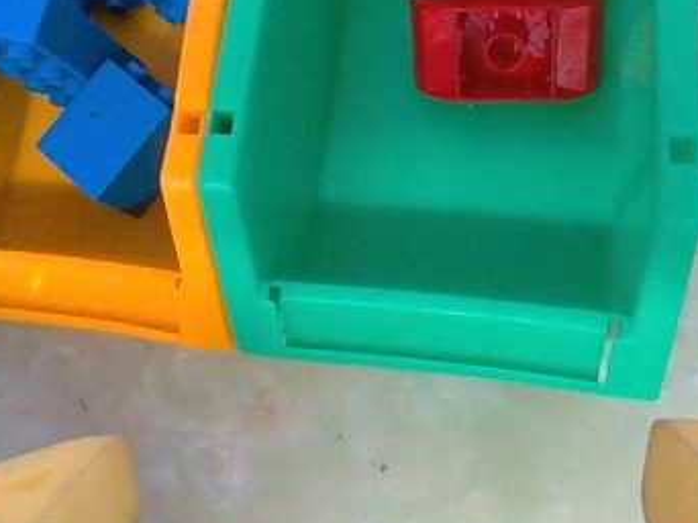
**Question:** Moving sideways at a steady speed, the red lego at 511,41 would exit the picture quickest by heading which way, right or left?
**Answer:** Right.

**Question:** Going to the red lego at 511,41 and then back again, does the gripper move leftward first, in the camera's view?
**Answer:** No.

